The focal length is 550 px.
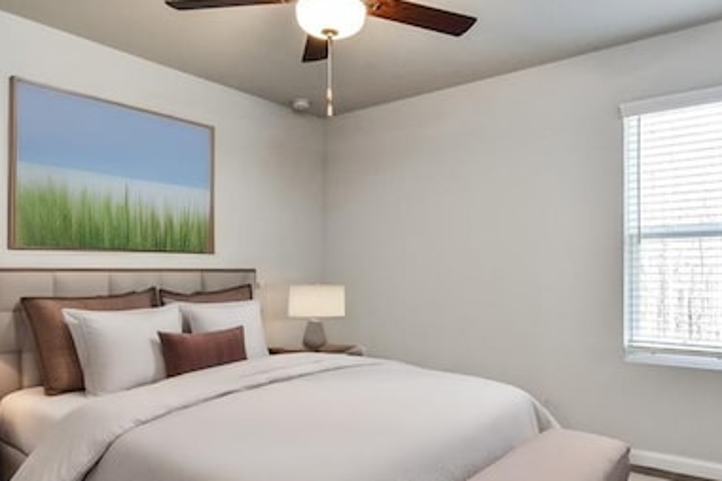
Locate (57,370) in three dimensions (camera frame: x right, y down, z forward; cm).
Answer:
(-156, 67, 270)

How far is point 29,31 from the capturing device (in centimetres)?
316

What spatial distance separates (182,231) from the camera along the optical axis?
13.0 feet

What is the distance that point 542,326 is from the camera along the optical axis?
3.92 m

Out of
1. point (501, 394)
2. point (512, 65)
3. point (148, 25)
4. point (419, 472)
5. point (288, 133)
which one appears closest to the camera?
point (419, 472)

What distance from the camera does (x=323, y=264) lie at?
5155mm

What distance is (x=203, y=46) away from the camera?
356 cm

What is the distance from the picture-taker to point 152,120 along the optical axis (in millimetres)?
3783

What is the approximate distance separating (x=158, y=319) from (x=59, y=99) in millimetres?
1478

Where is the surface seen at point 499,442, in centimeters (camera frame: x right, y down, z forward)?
(59, 87, 236)

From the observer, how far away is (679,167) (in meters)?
3.51

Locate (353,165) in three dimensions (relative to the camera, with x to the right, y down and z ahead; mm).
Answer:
(-80, -659, 5009)

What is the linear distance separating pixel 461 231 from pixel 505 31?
148cm

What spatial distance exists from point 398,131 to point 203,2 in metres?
2.63

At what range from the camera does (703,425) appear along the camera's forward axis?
334cm

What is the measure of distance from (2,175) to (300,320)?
2577 mm

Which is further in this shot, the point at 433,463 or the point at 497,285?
the point at 497,285

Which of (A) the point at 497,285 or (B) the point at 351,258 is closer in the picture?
(A) the point at 497,285

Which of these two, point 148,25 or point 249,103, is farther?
point 249,103

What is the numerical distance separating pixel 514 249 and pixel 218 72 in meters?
2.49

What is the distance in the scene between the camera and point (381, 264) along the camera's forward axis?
4.76 metres

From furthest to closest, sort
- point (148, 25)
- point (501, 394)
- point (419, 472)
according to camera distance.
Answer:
1. point (148, 25)
2. point (501, 394)
3. point (419, 472)

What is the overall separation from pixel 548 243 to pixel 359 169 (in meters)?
1.80
